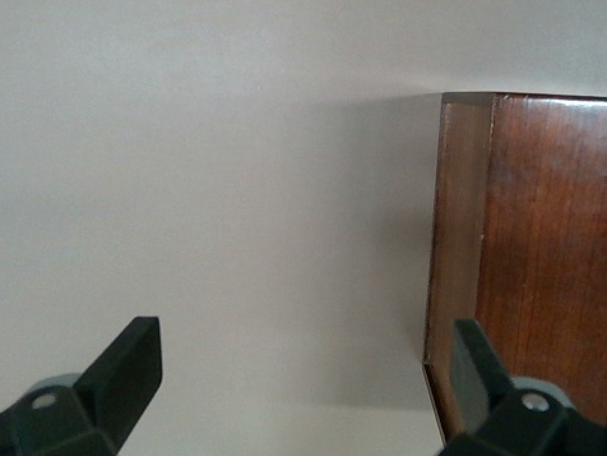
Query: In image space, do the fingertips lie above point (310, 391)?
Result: Yes.
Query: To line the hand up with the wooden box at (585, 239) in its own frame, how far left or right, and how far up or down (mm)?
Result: To center the wooden box at (585, 239) on the tool axis, the gripper moves 206 millimeters to the right and 21 millimeters down.
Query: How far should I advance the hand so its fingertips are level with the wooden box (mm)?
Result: The wooden box lies ahead of the gripper tips, along the gripper axis, by 223 millimeters.
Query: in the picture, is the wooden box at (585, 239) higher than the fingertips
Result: Yes.
